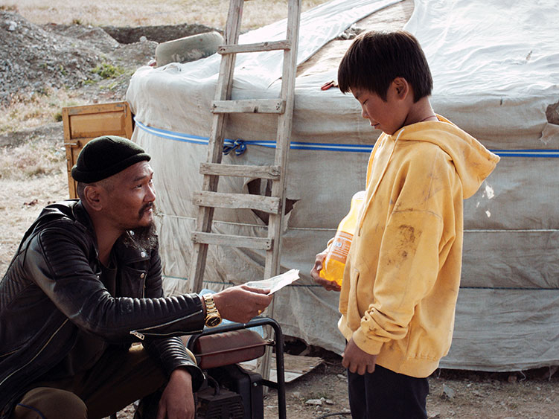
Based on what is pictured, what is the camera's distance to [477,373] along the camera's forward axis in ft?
13.2

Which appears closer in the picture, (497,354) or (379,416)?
(379,416)

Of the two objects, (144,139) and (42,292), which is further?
(144,139)

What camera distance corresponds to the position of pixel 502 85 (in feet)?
12.6

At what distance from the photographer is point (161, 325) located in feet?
6.52

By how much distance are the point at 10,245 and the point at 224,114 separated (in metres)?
3.72

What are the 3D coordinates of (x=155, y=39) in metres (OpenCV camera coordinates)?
(-4.36, -5.96, 21.60)

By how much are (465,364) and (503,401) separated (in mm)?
367

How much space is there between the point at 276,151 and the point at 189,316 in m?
1.92

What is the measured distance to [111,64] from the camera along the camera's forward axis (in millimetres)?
17824

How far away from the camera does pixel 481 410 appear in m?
3.53

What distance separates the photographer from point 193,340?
2365 millimetres

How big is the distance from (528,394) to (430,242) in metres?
2.47

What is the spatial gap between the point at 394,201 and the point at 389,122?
0.25m

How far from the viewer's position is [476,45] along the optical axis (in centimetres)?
450

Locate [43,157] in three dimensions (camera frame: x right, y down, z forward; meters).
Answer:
(-4.10, -0.91, 10.67)

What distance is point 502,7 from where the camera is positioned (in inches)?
203

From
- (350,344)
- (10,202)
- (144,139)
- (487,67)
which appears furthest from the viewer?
(10,202)

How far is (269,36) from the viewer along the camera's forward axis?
17.7 ft

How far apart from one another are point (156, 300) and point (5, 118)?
13.3m

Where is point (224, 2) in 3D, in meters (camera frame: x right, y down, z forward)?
(-2.86, -10.73, 31.96)

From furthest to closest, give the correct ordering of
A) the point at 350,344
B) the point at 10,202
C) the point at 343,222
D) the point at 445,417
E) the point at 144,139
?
the point at 10,202, the point at 144,139, the point at 445,417, the point at 343,222, the point at 350,344

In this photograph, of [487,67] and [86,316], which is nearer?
[86,316]
